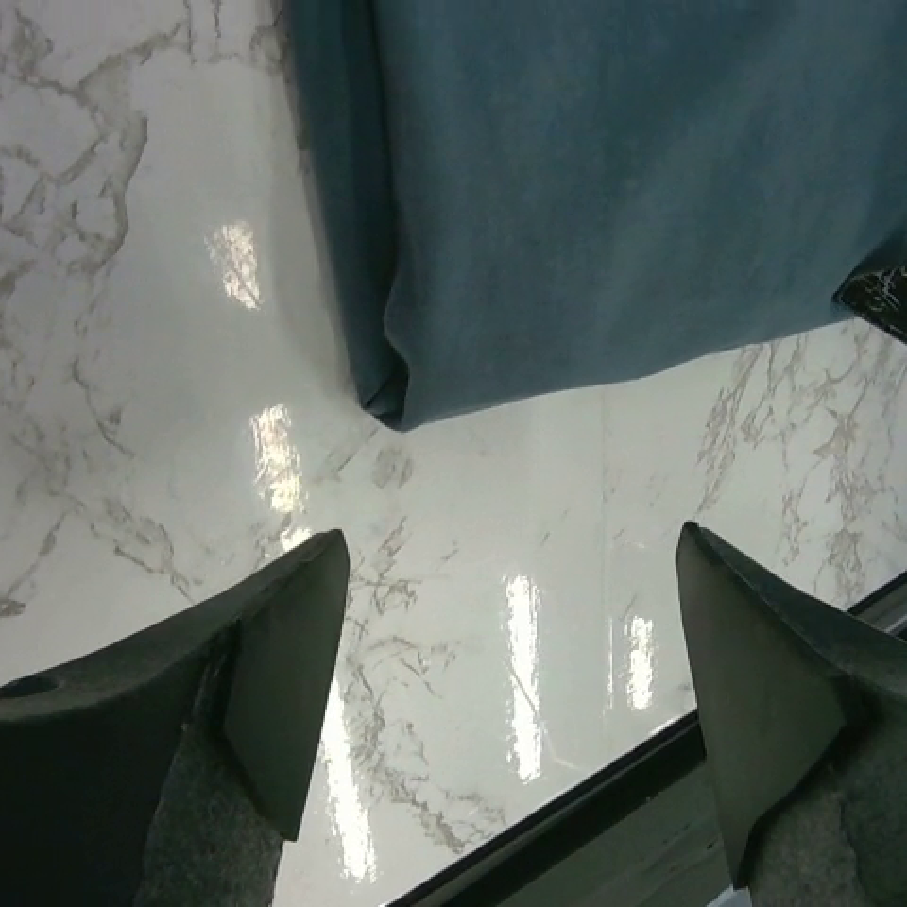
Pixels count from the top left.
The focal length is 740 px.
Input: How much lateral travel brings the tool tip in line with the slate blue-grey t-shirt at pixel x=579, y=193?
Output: Around 18mm right.
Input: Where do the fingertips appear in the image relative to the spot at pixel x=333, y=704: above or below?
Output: The fingertips appear above the spot at pixel x=333, y=704 in the image.
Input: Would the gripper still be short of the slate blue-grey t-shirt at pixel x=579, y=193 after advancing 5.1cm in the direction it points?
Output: yes
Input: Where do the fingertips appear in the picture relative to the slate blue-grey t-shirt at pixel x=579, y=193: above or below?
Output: The fingertips appear below the slate blue-grey t-shirt at pixel x=579, y=193 in the picture.
